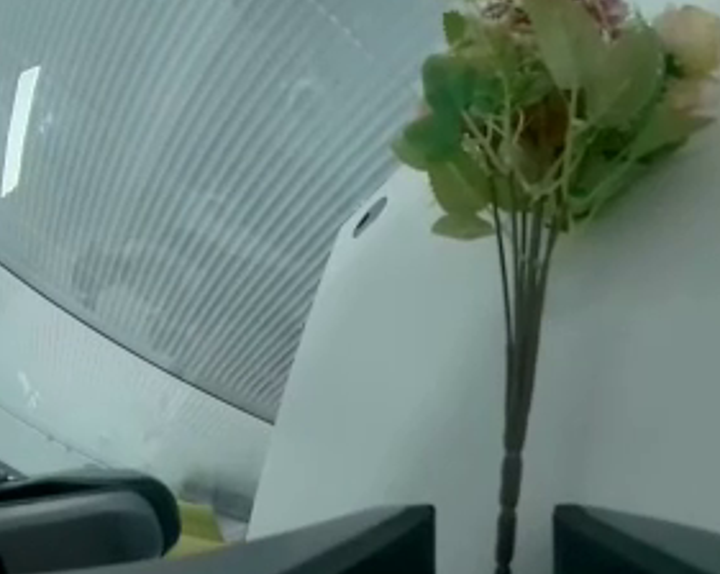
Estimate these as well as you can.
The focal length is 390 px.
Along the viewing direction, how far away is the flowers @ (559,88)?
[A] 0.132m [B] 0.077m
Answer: A
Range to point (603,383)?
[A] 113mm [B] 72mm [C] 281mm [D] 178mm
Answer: A
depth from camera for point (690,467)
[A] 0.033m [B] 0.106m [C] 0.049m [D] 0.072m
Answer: D
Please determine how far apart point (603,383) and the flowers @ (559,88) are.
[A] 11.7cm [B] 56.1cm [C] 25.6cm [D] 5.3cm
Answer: A
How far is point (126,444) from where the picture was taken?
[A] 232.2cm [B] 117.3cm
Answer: B
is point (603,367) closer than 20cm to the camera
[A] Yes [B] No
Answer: A
